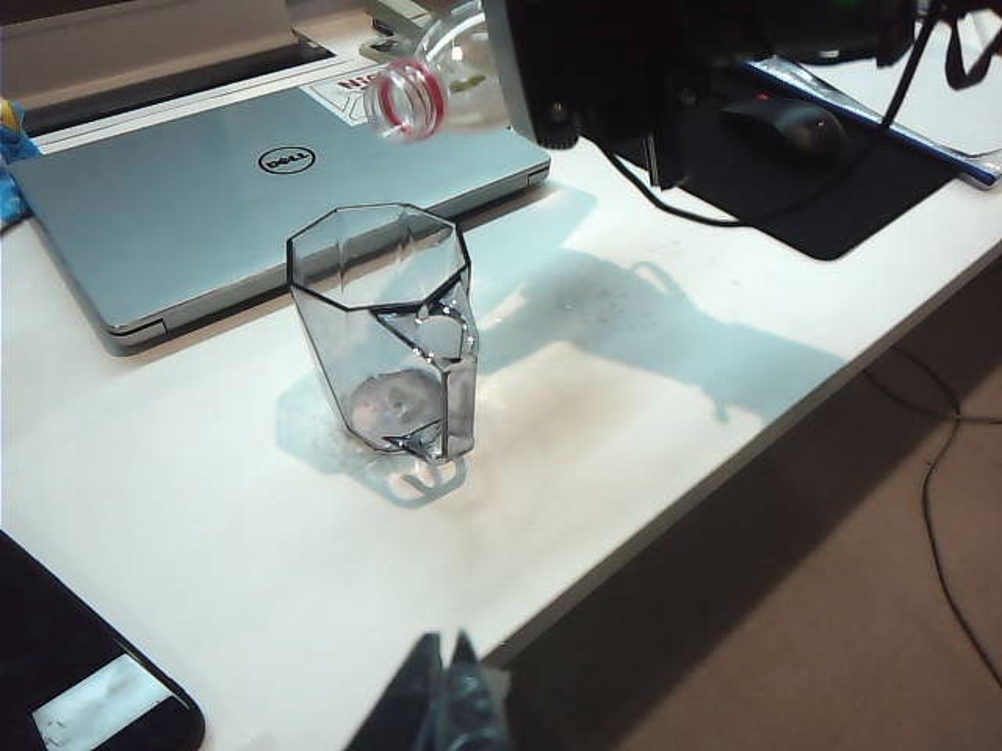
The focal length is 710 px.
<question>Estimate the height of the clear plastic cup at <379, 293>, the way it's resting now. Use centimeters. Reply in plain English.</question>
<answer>It stands 10.3 cm high.</answer>
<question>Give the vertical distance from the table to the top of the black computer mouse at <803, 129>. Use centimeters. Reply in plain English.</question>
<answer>It reaches 3.1 cm.</answer>
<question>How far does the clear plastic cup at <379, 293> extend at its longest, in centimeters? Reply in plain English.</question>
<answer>Somewhere around 11.6 cm.</answer>
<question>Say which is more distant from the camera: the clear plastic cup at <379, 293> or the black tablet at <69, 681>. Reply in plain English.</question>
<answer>I'd go with the clear plastic cup.</answer>
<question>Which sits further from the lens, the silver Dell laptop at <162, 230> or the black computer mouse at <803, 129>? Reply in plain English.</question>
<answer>Probably the black computer mouse.</answer>
